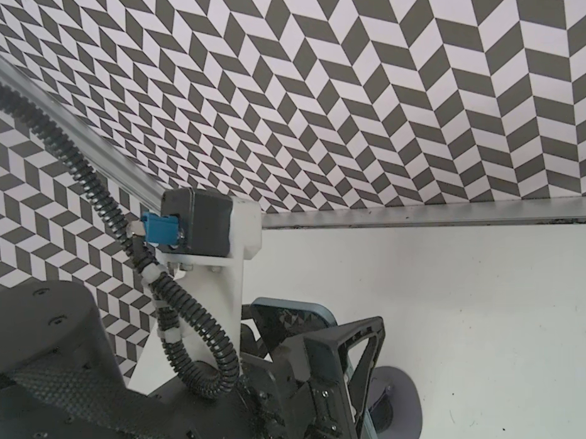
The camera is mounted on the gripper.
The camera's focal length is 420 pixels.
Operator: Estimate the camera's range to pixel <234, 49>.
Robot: Around 0.402 metres.
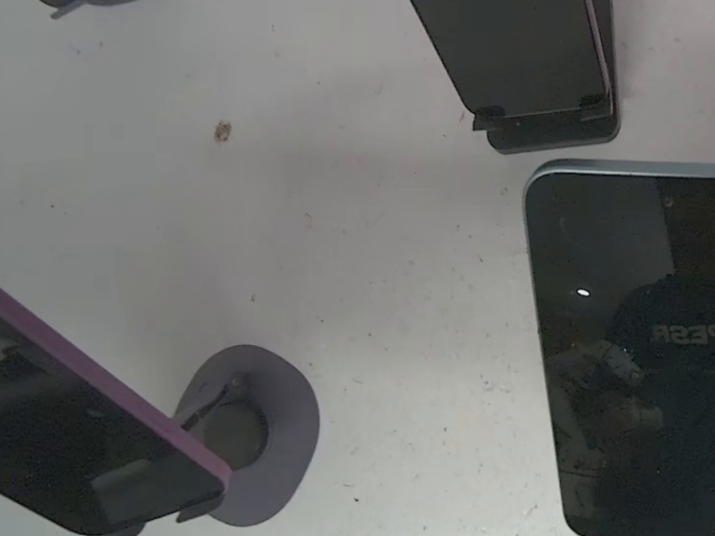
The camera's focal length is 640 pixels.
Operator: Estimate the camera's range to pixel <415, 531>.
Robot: Around 0.335 metres.
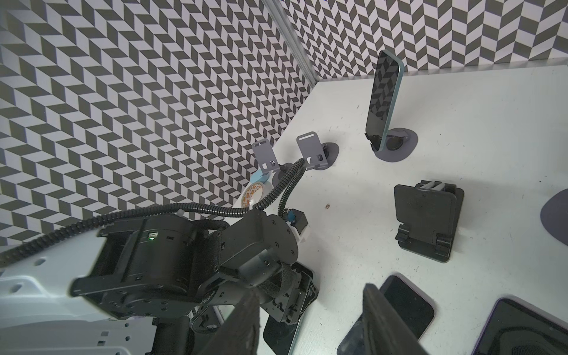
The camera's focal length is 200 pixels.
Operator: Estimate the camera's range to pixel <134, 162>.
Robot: Around 0.508 metres.
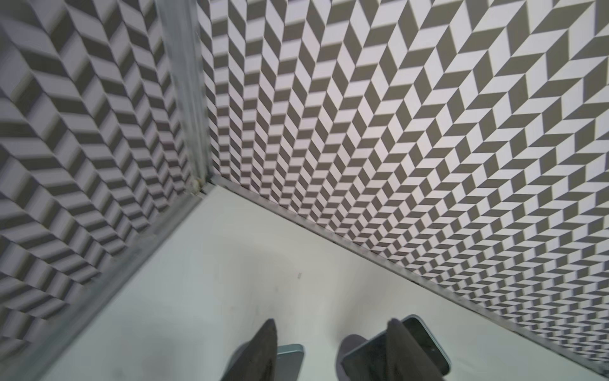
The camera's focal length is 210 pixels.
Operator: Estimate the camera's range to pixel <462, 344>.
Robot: Around 0.465 metres.
